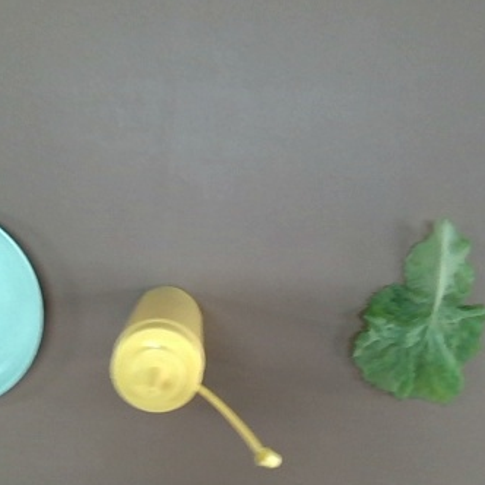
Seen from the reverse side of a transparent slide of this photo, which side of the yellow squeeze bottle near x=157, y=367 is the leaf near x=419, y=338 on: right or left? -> Left.
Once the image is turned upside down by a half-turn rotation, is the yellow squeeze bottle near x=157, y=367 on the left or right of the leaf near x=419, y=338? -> Right.
